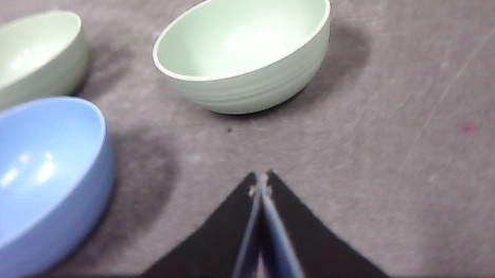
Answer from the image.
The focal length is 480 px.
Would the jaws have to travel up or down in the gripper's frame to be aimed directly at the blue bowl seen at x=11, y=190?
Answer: Go down.
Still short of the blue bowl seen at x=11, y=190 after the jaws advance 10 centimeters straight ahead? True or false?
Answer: True.
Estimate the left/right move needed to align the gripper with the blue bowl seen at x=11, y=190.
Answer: It comes to 18.2 centimeters left.
